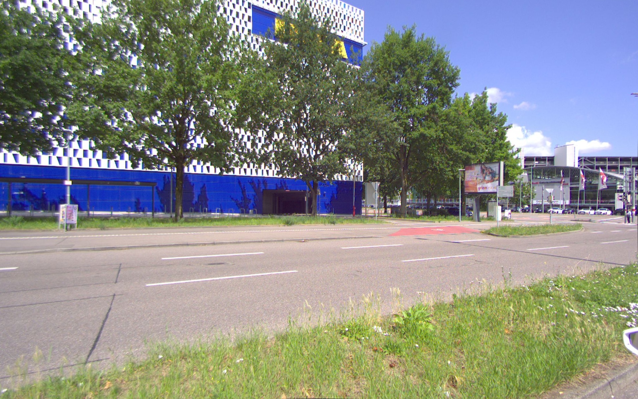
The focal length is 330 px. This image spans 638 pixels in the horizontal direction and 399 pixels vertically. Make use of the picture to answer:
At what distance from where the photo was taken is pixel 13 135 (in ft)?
59.0

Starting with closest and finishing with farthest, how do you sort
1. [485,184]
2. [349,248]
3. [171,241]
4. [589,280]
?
[589,280], [349,248], [171,241], [485,184]

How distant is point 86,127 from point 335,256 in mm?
18813

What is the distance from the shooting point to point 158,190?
33.6 meters

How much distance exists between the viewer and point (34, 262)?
7909 millimetres

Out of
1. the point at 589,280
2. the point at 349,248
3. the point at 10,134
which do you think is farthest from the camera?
the point at 10,134

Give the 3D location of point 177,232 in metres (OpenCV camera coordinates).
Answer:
(-6.57, 1.36, 14.91)

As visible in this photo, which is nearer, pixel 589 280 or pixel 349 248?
pixel 589 280

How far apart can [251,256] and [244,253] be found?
0.88 metres

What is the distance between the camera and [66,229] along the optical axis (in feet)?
50.1

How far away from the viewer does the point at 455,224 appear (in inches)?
965

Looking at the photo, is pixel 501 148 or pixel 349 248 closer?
pixel 349 248

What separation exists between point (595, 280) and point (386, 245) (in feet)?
22.6

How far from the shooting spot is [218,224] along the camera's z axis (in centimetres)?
1929

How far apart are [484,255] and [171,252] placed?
30.6ft

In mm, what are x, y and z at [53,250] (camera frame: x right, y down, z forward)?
(-8674, 1501, 10601)

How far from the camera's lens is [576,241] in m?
14.8

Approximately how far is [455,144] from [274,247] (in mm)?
27241

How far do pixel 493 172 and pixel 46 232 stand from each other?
103 ft

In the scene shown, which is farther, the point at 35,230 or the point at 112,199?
the point at 112,199

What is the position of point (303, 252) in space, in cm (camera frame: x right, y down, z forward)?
(-54, 148, 992)

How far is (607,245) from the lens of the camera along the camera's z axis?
12.5 meters

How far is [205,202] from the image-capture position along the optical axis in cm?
3625
